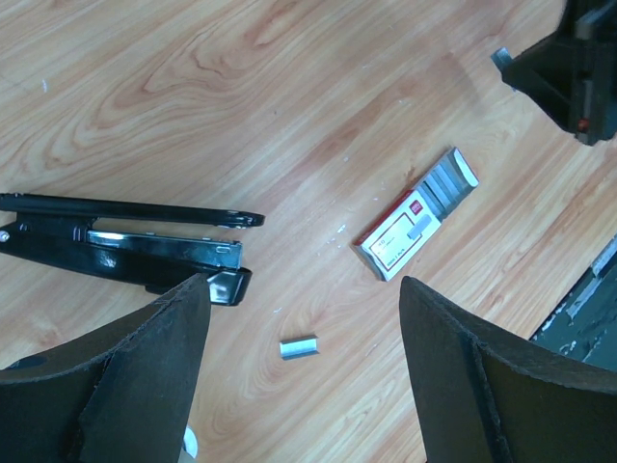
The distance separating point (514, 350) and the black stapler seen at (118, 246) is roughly 22.9 centimeters.
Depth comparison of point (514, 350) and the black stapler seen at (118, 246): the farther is the black stapler seen at (118, 246).
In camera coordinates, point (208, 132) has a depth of 28.9 centimeters.
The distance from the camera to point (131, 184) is 27.3 centimeters.
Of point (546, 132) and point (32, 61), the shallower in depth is point (32, 61).
